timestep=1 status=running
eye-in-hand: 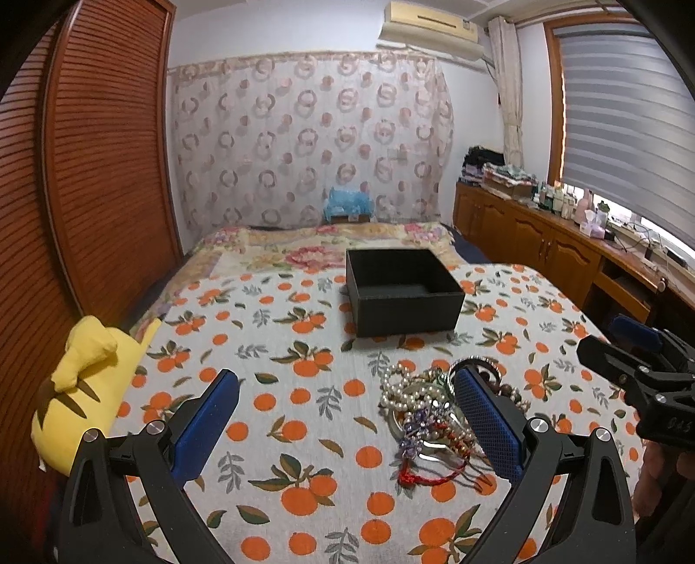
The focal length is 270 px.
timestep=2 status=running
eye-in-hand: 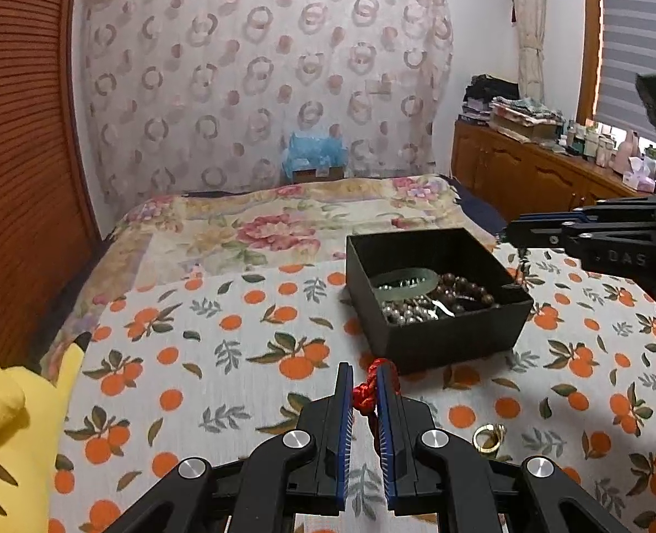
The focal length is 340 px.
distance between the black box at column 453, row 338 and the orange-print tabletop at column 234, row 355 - 18 centimetres
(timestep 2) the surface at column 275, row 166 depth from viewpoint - 206 centimetres
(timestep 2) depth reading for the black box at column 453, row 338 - 24 centimetres
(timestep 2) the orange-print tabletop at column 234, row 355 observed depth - 27 centimetres
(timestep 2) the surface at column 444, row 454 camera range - 7 centimetres
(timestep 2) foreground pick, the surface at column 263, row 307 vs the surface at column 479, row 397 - The surface at column 479, row 397
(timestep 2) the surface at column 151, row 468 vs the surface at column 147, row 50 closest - The surface at column 151, row 468
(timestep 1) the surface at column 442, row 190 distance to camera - 216 centimetres
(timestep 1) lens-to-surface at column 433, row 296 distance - 29 centimetres
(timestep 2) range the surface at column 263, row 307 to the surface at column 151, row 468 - 18 centimetres
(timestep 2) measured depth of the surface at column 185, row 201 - 130 centimetres
